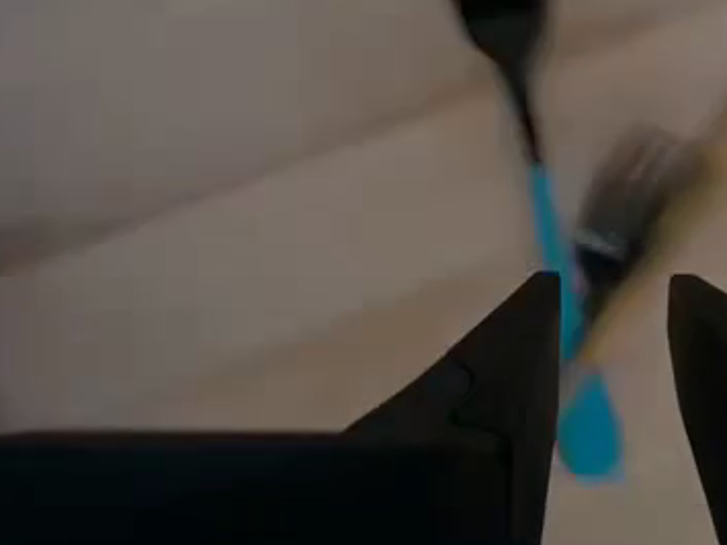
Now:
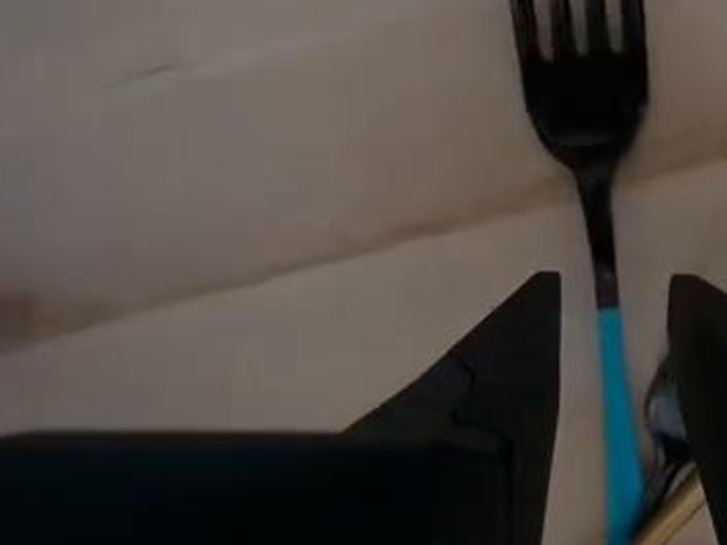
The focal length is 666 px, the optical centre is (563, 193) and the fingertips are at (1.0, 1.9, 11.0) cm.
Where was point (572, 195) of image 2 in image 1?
[501, 82]
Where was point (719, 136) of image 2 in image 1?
[609, 22]
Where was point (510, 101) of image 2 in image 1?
[444, 10]
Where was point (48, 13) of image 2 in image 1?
out of view
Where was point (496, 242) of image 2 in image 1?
[444, 128]
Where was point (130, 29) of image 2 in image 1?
out of view
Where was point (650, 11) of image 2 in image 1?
out of view
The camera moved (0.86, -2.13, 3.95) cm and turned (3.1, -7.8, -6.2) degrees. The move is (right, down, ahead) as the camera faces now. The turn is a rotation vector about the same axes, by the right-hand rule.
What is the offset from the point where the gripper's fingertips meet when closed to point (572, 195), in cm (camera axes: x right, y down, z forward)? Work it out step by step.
In image 1: (501, 82)
Lens distortion: small
Without the rotation = (501, 82) rotated by (-3.1, 7.8, 6.2) degrees = (602, 118)
Disparity in y = 118 − 195 = -77 px
Pixels from centre = 118 − 193 = -75 px
Depth = (focal length × move down − pixels from centre × move ahead) / disparity = (666 × (-2.13) − (-75) × 3.95) / (-77) = (-1418.58 − (-296.25)) / (-77) = -1122.33 / (-77) = 14.6 cm
Right of the camera = (x − centre x) × depth / focal length = (572 − 563) × 14.6 / 666 = 0.2 cm
Down from the camera = (y − centre y) × depth / focal length = (195 − 193) × 14.6 / 666 = 0.0 cm
From the fingertips = (right, down, depth) − fingertips = (0.2, 0.0, 14.6) − (1.0, 1.9, 11.0) = (-0.8, -1.9, 3.6) cm
Would the fingertips close on that exact spot? no
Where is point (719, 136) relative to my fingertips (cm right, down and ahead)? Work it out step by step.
In image 1: (609, 22)
Lens distortion: small
Without the rotation = (609, 22) rotated by (-3.1, 7.8, 6.2) degrees = (717, 68)
Disparity in y = 68 − 136 = -68 px
Pixels from centre = 68 − 193 = -125 px
Depth = (focal length × move down − pixels from centre × move ahead) / disparity = (666 × (-2.13) − (-125) × 3.95) / (-68) = (-1418.58 − (-493.75)) / (-68) = -924.83 / (-68) = 13.6 cm
Right of the camera = (x − centre x) × depth / focal length = (719 − 563) × 13.6 / 666 = 3.2 cm
Down from the camera = (y − centre y) × depth / focal length = (136 − 193) × 13.6 / 666 = -1.2 cm
From the fingertips = (right, down, depth) − fingertips = (3.2, -1.2, 13.6) − (1.0, 1.9, 11.0) = (2.2, -3.1, 2.6) cm
Would the fingertips close on that exact spot? no
